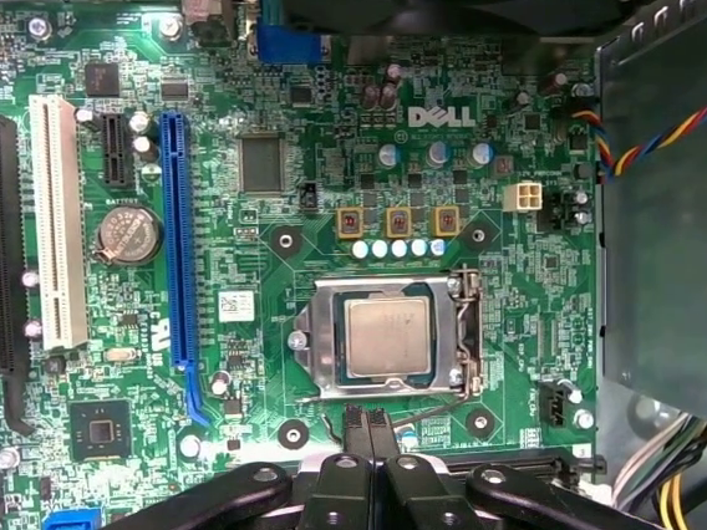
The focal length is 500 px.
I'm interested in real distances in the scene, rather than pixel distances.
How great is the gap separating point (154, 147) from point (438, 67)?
11.1 cm

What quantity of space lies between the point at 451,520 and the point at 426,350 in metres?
0.105

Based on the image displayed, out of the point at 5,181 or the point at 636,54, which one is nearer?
the point at 5,181

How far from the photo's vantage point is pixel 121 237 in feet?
0.574

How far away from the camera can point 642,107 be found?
0.611 feet

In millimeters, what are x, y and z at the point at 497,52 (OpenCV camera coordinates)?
(56, -83, 195)

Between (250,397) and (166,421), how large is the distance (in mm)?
33

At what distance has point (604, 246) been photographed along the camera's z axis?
8.37 inches

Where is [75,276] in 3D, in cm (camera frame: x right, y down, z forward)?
(-9.9, 0.4, 17.2)

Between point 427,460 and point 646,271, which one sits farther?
point 646,271

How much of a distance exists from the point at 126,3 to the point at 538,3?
5.61 inches

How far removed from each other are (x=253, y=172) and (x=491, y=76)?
100mm

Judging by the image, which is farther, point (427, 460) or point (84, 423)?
point (84, 423)

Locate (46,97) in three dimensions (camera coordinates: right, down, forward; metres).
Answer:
(-0.104, -0.057, 0.164)

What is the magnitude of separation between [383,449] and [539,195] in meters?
0.110

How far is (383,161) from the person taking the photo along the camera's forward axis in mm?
183

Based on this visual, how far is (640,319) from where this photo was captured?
0.626 ft

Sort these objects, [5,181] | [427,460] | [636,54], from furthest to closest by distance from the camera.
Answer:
[636,54] → [5,181] → [427,460]

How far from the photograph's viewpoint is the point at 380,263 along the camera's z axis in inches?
7.56

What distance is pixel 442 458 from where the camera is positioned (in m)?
0.196

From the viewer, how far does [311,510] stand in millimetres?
89

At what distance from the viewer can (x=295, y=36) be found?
0.563ft

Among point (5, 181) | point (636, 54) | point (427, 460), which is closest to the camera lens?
point (427, 460)
